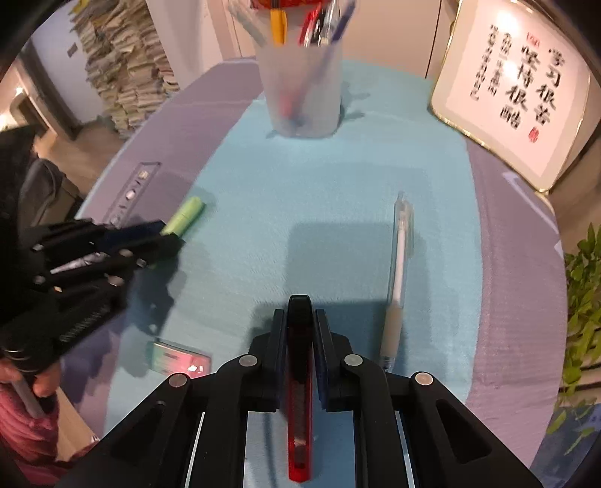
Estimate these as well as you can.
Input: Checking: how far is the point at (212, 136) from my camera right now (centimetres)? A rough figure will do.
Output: 21 centimetres
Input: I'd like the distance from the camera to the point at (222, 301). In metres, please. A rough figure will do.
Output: 0.14 metres
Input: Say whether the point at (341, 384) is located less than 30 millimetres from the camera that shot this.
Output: nope
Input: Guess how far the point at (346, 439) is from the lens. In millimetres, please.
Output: 104 millimetres
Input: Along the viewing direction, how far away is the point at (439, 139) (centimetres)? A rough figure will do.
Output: 19 centimetres
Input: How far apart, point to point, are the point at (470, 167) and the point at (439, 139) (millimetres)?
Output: 46 millimetres
